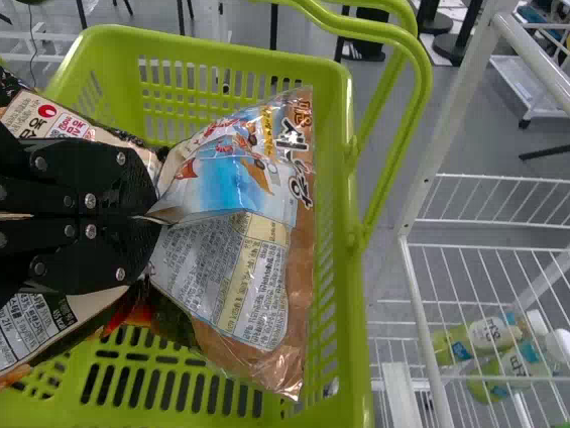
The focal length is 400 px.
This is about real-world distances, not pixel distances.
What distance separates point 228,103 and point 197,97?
0.034 m

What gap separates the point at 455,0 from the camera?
2.862 meters

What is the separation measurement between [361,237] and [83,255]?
0.621 ft

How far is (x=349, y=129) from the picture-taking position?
0.341 m

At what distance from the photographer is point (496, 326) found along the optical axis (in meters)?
0.603

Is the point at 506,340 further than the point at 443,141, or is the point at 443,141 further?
the point at 506,340

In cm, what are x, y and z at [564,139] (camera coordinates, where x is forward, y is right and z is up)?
(180.7, 130.1, 34.6)

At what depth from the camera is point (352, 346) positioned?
25.2 centimetres

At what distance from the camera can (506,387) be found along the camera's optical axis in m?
0.574

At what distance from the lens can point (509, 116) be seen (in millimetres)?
1897

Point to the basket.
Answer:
(353,398)

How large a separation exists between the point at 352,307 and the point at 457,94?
0.716ft

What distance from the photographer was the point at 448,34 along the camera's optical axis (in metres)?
2.464

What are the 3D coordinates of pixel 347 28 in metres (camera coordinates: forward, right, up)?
(0.197, 0.031, 0.093)

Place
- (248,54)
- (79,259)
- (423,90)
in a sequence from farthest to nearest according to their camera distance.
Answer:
(248,54)
(423,90)
(79,259)

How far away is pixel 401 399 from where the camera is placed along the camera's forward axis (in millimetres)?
625

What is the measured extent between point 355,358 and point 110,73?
0.338 metres

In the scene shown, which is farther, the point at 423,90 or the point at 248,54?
the point at 248,54
